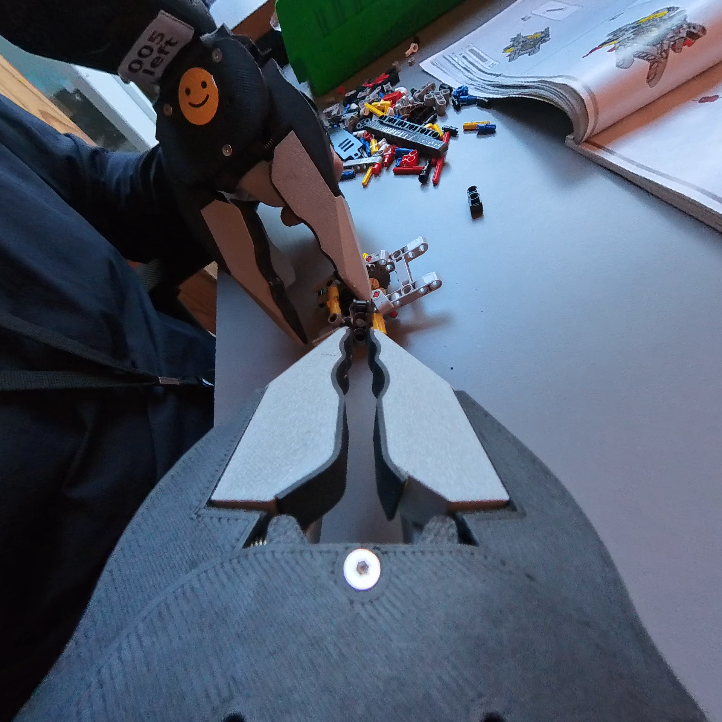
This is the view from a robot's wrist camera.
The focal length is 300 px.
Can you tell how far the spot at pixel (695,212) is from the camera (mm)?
roughly 150 mm
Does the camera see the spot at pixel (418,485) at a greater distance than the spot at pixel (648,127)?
no
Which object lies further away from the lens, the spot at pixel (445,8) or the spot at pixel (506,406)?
the spot at pixel (445,8)
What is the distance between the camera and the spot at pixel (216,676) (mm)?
roughly 39 mm
